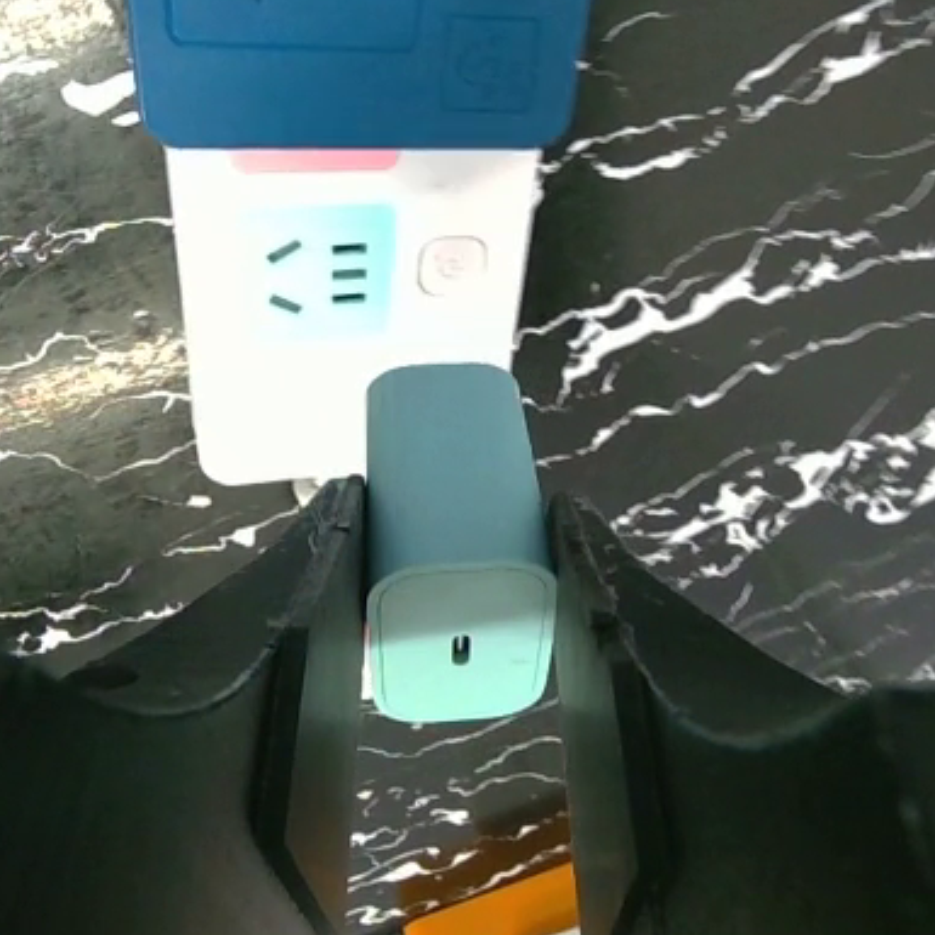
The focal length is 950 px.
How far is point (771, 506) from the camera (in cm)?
35.6
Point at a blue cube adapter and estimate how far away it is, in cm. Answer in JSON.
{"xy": [460, 605], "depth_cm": 13.4}
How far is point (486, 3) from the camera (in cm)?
12.1
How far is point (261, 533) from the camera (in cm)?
29.4
